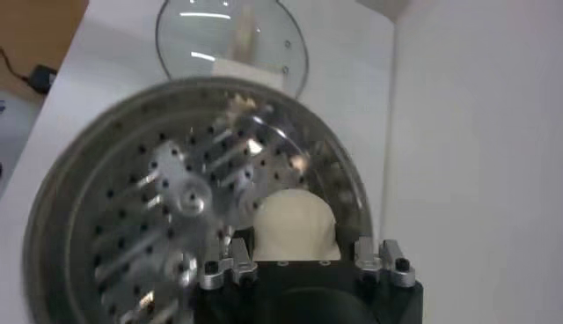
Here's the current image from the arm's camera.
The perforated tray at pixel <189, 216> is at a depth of 12.4 inches.
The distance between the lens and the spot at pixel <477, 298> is 15.1 inches.
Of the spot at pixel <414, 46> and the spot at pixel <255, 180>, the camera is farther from the spot at pixel <414, 46>.
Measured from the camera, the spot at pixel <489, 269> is 14.9 inches away.
